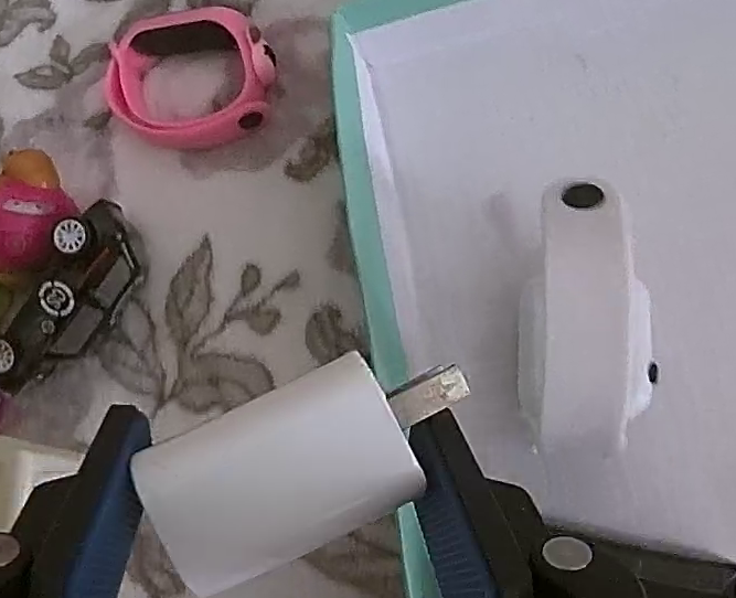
1. How far does the spot at [542, 446] lie from the point of view of this shot?
14.3 centimetres.
2. Looking at this photo, what's the depth of the spot at [525, 446]?
17.0 centimetres.
3. Give me the direct distance from the spot at [498, 120] to the spot at [542, 446].
9.7 centimetres.
4. Distance from the spot at [526, 62] to the spot at [178, 281]?
12.9 centimetres.
